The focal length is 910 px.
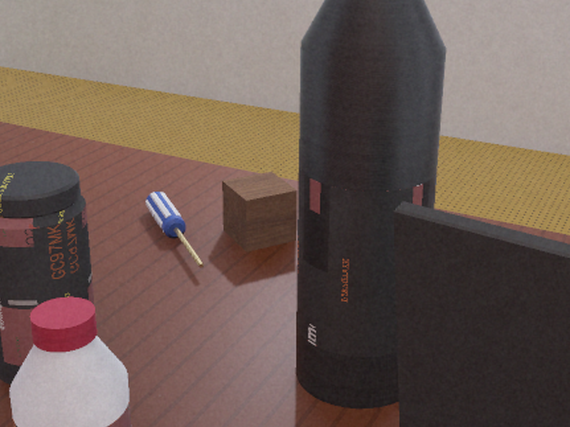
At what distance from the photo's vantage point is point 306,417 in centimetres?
59.4

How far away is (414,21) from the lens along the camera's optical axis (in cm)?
51.2

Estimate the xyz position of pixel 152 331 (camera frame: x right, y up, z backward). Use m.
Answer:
(-0.097, -0.086, -0.690)

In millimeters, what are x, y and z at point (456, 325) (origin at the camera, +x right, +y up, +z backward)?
(69, -46, -366)

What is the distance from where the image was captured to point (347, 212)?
1.788 feet

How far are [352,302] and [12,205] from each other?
21.3 cm

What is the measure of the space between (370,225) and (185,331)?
0.206m

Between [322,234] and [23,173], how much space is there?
7.67 inches

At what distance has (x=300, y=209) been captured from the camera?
576mm

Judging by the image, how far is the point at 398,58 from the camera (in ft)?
1.658

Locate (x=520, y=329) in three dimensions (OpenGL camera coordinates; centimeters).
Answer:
(9.1, -4.5, -34.8)

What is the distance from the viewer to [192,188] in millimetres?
934

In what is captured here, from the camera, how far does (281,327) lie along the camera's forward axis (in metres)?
0.693

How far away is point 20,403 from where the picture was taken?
1.496ft

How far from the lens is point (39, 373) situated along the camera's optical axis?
0.453 m
